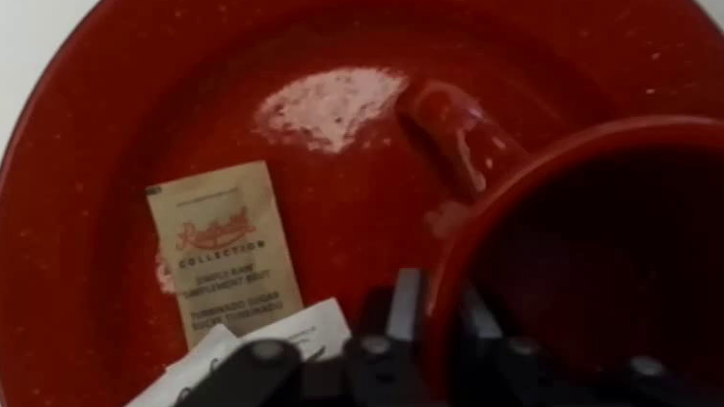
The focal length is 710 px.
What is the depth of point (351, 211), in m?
0.245
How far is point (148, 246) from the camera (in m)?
0.250
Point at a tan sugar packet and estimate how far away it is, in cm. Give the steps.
Pixel: (224, 245)
Edge pixels: (158, 270), (285, 237)
Apparent size = sqrt((285 - 158)^2 + (270 - 237)^2) = 131 px
Actual size: about 4.7 cm
Depth = focal length * actual size / apparent size = 710 * 4.7 / 131 = 25.5 cm
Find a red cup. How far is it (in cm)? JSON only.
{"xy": [677, 128], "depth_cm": 14.0}
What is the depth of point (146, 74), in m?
0.235
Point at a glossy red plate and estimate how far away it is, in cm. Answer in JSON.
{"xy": [90, 125], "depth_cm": 23.6}
